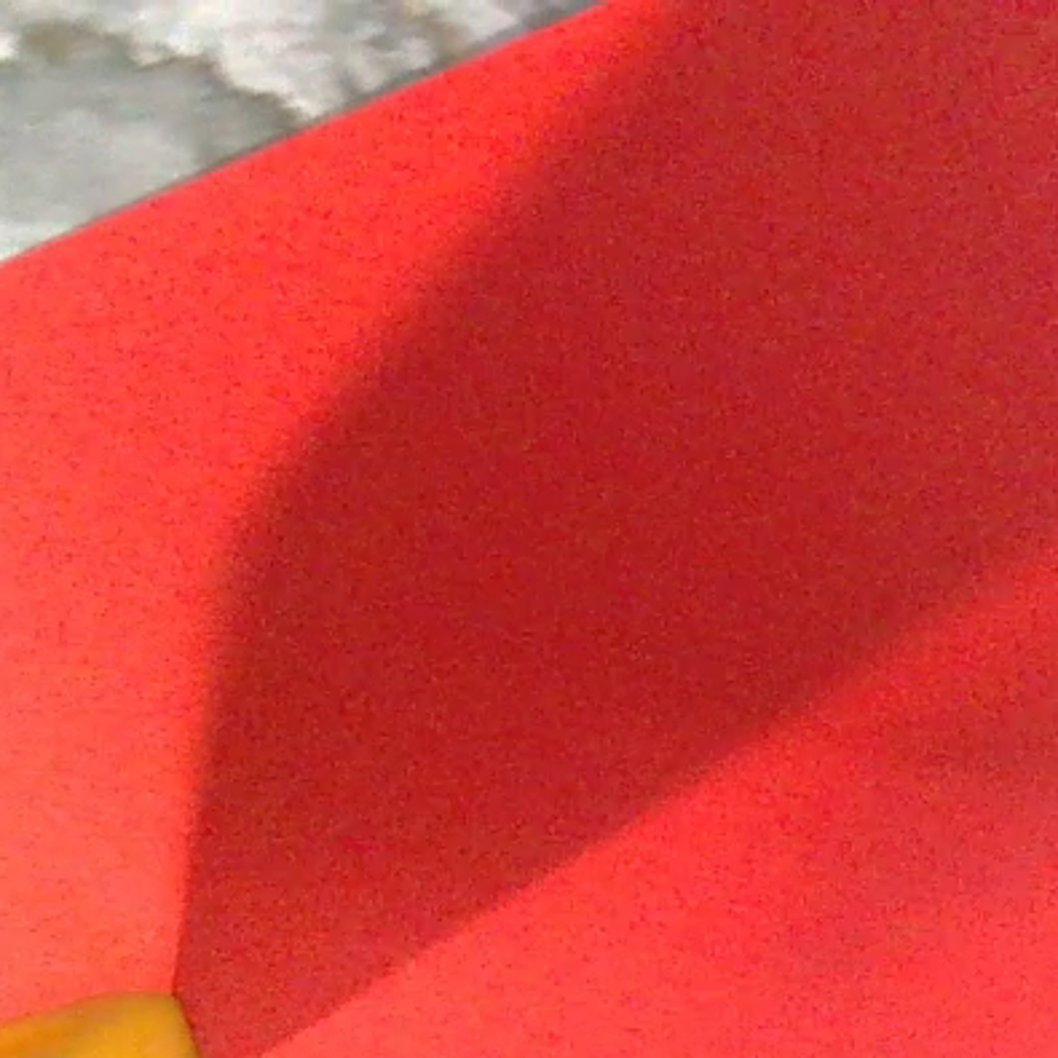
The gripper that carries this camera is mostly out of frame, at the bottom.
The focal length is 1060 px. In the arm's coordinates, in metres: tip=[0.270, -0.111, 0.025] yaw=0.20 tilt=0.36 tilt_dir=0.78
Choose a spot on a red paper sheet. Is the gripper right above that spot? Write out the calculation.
Red paper sheet: pixel (526, 595)
Where the gripper would land: (659, 960)
Error right in the image ≈ -0.011 m
Error up in the image ≈ 0.039 m
Image right, in the arm's axes = (cos(yaw), sin(yaw)) = (cos(0.20), sin(0.20)) = (0.980, 0.199)
Image up, in the arm's axes = (-sin(yaw), cos(yaw)) = (-0.199, 0.980)
Move = error right × image right + error up × image up = -0.011 × (0.980, 0.199) + 0.039 × (-0.199, 0.980) = (-0.019, 0.036) m
Goal = tip + move = (0.270, -0.111) + (-0.019, 0.036) = (0.251, -0.075) m
Distance to move = √((-0.019)² + 0.036²) = 0.041 m
Lined up (within 0.02 m)? 0.041 ≥ 0.02, so no
